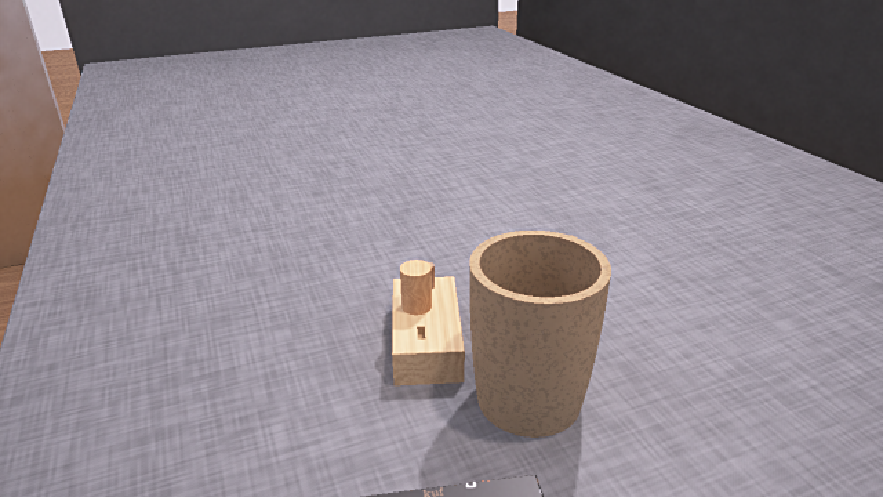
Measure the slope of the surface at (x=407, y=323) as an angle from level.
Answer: About 0°.
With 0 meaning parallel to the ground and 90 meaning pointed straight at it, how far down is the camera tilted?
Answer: About 30°.
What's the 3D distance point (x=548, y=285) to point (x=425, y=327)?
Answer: About 79 millimeters.
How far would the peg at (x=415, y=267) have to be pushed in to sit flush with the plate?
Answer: About 29 millimeters.
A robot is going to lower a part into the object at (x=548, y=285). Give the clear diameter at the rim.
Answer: About 61 millimeters.
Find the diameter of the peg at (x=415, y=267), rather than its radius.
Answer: About 19 millimeters.
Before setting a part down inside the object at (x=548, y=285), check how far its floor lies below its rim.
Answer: About 85 millimeters.
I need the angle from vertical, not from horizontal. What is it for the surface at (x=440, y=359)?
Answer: About 1°.
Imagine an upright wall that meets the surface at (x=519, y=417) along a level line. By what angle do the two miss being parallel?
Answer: About 6°.
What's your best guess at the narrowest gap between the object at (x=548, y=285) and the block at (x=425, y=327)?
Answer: About 7 millimeters.
